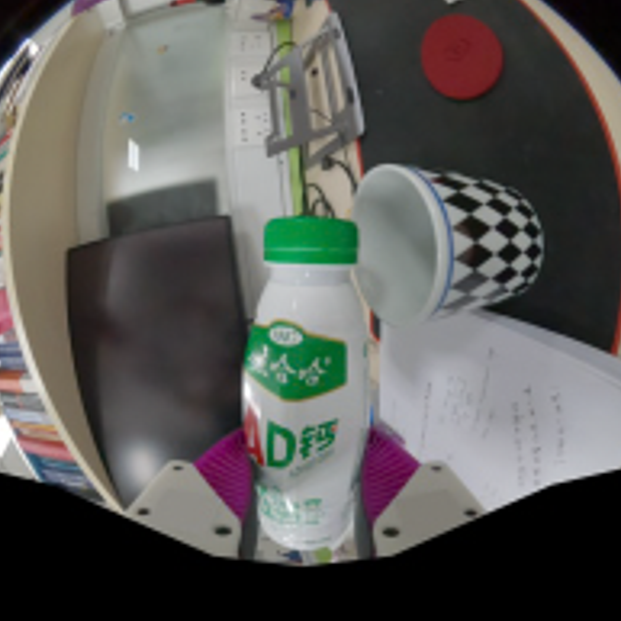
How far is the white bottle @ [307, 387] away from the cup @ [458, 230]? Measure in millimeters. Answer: Roughly 81 mm.
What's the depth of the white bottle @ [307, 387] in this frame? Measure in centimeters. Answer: Roughly 9.1 cm.
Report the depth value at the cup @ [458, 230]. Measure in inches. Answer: Roughly 3.7 in.
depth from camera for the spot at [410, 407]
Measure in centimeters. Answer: Roughly 27.6 cm.
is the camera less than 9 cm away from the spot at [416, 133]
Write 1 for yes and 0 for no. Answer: 0
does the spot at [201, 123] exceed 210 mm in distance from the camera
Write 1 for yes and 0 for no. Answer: 1
